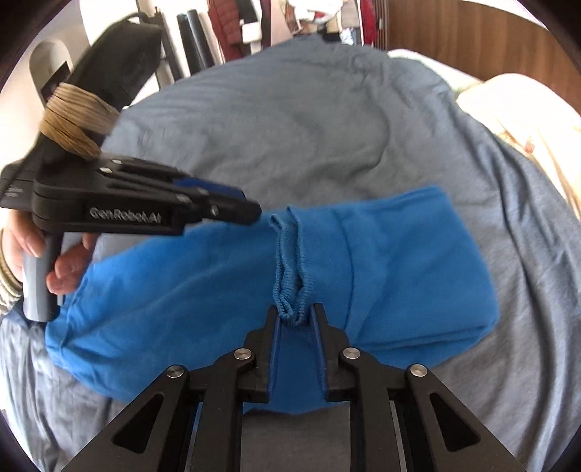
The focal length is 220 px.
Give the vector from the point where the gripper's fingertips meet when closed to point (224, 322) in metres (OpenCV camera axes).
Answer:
(-0.049, 0.015, 0.017)

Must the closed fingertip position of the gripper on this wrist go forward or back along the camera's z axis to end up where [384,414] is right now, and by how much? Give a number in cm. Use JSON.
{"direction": "back", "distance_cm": 8.3}

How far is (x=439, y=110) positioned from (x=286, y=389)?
0.481 m

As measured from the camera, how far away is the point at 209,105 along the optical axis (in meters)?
0.478

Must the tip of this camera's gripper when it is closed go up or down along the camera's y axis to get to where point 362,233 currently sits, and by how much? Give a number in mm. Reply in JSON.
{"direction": "up", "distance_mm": 48}

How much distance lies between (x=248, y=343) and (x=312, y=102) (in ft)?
1.499

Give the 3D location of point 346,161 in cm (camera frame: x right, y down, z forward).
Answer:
(6.9, -11.3, 26.4)

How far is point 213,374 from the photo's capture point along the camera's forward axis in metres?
0.064

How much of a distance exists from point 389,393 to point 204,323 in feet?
0.430

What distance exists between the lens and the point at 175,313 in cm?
15.2

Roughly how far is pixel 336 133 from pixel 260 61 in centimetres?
81.5

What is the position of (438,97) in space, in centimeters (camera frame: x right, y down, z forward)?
(30.1, -31.4, 30.5)

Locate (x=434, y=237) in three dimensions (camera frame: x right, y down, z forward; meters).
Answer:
(0.110, -0.009, 0.148)

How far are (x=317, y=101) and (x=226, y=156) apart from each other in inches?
9.08

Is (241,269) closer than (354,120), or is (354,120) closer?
(241,269)

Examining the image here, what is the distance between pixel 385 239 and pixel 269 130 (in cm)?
29.2

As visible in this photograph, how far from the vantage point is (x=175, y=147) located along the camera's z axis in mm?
368

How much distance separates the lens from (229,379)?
0.062 meters

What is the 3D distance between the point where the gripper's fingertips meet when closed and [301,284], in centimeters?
1.8

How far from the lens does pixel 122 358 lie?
5.39 inches

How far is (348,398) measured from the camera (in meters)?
0.064

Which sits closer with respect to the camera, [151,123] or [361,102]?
[361,102]

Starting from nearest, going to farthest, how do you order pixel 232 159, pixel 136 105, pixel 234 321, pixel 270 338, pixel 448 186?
pixel 270 338 < pixel 234 321 < pixel 448 186 < pixel 232 159 < pixel 136 105

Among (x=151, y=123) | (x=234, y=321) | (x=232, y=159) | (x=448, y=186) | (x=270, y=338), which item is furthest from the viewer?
(x=151, y=123)

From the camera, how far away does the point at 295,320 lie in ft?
0.418

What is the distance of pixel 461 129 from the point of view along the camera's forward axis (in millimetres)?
249

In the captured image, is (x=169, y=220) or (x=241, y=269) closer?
(x=169, y=220)
